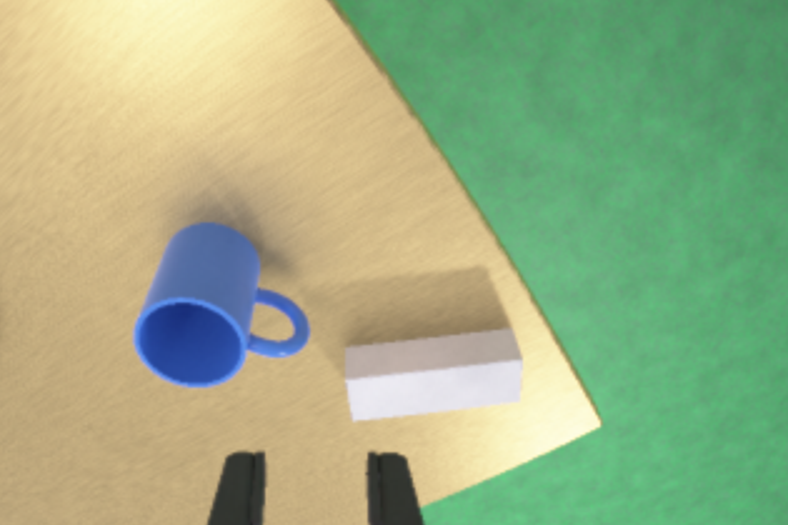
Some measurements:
Operator: Checking alignment with the mug at (198,333): does the arm go left or right?
A. right
B. left
Robot: B.
Operator: Report the distance the block at (434,373) lies ahead of the fingertips along the gripper's heading.
A. 76.3cm
B. 11.9cm
C. 41.0cm
D. 22.1cm
Robot: D.
Operator: If the gripper were to line up with the block at (434,373), would it shift left or right?
A. right
B. left
Robot: A.
